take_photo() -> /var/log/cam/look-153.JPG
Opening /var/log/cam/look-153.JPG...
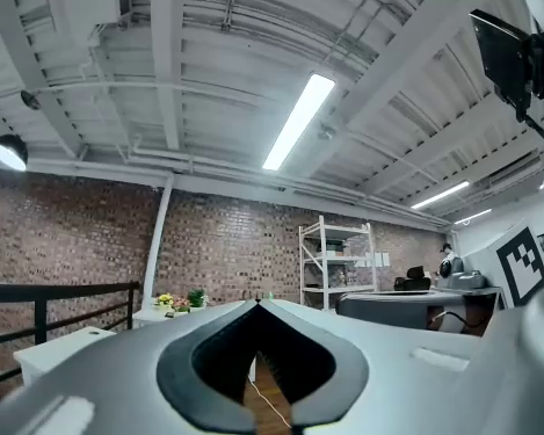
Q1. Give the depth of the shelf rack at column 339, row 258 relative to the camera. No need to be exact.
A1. 7 feet

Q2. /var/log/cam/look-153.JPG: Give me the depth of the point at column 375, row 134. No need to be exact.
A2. 7 feet

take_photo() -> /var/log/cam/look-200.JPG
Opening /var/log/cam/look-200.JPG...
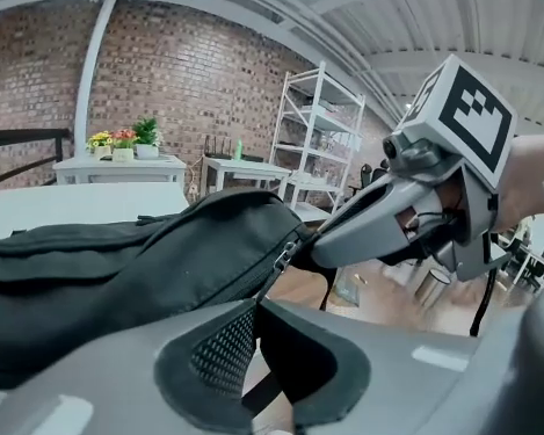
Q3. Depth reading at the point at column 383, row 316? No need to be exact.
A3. 4 feet

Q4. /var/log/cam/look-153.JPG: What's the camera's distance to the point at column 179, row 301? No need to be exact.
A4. 4 feet

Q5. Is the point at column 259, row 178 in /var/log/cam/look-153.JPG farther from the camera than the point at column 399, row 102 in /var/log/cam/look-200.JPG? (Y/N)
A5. N

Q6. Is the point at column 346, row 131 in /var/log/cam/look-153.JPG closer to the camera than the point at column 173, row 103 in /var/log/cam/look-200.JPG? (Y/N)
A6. N

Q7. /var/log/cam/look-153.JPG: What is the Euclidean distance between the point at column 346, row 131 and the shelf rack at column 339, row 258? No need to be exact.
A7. 5 feet

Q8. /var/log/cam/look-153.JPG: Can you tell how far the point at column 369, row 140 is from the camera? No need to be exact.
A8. 6 feet

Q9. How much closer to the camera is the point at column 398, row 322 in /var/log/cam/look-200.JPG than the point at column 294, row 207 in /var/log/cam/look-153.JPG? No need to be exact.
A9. 6 feet

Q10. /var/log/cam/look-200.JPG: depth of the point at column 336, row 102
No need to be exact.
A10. 7 feet

